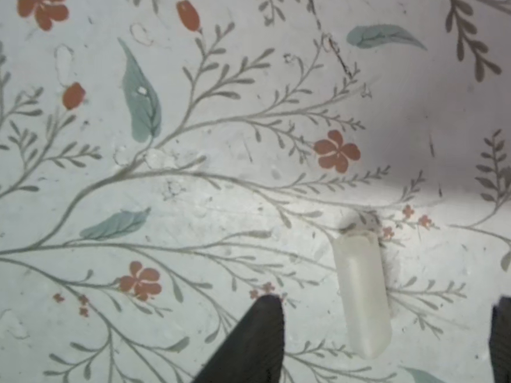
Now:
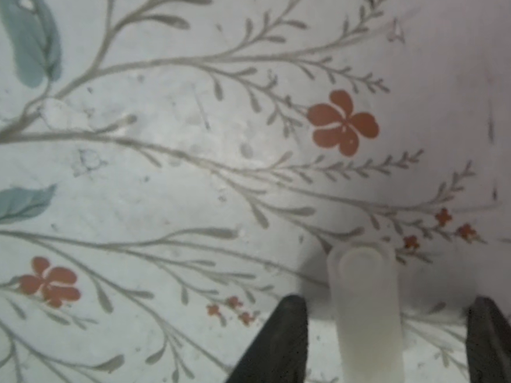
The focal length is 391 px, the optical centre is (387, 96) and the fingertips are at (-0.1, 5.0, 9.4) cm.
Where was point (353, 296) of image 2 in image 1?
[351, 274]
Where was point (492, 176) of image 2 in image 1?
[436, 180]
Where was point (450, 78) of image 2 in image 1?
[402, 118]
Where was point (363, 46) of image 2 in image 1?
[346, 101]
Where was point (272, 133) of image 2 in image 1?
[292, 161]
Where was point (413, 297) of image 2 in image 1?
[394, 274]
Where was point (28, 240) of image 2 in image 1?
[128, 249]
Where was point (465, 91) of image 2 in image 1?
[412, 125]
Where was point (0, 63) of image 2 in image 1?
[122, 128]
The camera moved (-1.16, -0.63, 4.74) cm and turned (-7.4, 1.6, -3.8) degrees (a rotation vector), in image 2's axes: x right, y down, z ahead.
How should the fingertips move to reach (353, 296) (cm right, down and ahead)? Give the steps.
In image 1: (351, 274)
Lens distortion: small
Without the rotation = (351, 274) rotated by (7.4, -1.6, 3.8) degrees = (332, 214)
Shift in y = 214 − 296 = -82 px
Pixels from centre = 214 − 96 = 118 px
Depth = (focal length × move down − pixels from centre × move ahead) / shift = (391 × (-0.63) − 118 × 4.74) / (-82) = (-246.33 − 559.32) / (-82) = -805.65 / (-82) = 9.8 cm
Right of the camera ≈ -0.9 cm
Down from the camera ≈ 4.7 cm
Offset = (right, down, depth) − fingertips = (-0.9, 4.7, 9.8) − (-0.1, 5.0, 9.4) = (-0.8, -0.3, 0.4) cm
If I closed now, would that point be between the fingertips? maybe
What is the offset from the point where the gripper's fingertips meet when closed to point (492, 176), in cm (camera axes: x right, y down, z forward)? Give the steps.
In image 1: (436, 180)
Lens distortion: small
Without the rotation = (436, 180) rotated by (7.4, -1.6, 3.8) degrees = (420, 131)
Shift in x = 420 − 492 = -72 px
Pixels from centre = 420 − 387 = 33 px
Depth = (focal length × move right − pixels from centre × move ahead) / shift = (391 × (-1.16) − 33 × 4.74) / (-72) = (-453.56 − 156.42) / (-72) = -609.98 / (-72) = 8.5 cm
Right of the camera = (x − centre x) × depth / focal length = (492 − 387) × 8.5 / 391 = 2.3 cm
Down from the camera = (y − centre y) × depth / focal length = (176 − 96) × 8.5 / 391 = 1.7 cm
Offset = (right, down, depth) − fingertips = (2.3, 1.7, 8.5) − (-0.1, 5.0, 9.4) = (2.4, -3.3, -0.9) cm
If I closed now, would that point be between the fingertips? no
